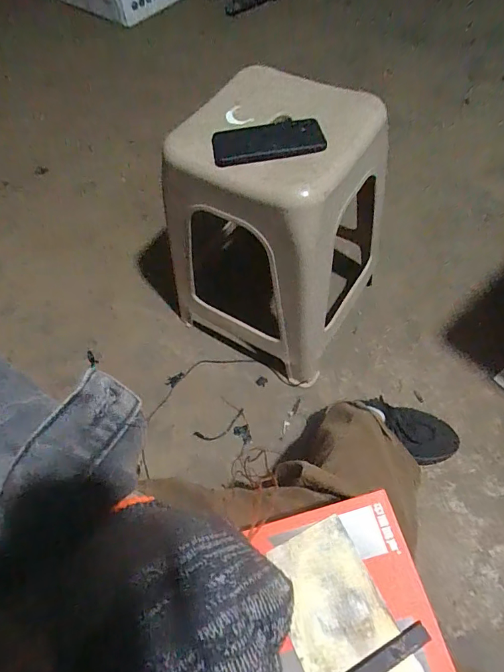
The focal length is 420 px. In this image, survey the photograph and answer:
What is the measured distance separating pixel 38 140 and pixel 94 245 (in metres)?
0.40

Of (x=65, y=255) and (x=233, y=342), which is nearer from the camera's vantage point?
(x=233, y=342)

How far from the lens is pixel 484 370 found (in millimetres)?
887

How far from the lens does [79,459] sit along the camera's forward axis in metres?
0.23

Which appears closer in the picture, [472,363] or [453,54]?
[472,363]

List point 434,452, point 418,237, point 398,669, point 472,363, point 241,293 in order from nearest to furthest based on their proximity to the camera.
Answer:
1. point 398,669
2. point 434,452
3. point 472,363
4. point 418,237
5. point 241,293

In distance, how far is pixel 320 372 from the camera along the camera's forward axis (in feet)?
2.98

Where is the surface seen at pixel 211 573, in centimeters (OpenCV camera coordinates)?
(-1.5, 8.7, 15.2)

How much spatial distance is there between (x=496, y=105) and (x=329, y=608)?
165.7 centimetres

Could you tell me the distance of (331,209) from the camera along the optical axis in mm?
623

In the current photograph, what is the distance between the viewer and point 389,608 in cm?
30.1

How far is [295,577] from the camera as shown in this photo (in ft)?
1.05

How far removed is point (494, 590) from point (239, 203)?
29.37 inches

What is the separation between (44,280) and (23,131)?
490 millimetres

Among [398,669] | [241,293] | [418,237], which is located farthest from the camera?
[241,293]

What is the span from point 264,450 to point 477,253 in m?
0.76

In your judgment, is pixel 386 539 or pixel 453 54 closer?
pixel 386 539

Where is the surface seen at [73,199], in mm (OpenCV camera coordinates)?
(-514, -394, 1200)

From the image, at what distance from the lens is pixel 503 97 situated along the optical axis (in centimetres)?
138.6

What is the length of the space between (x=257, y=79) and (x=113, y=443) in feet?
2.15

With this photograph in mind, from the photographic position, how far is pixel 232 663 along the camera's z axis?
129mm

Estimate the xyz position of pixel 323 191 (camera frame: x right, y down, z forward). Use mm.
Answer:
(100, -201, 579)

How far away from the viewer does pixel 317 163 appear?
585 mm
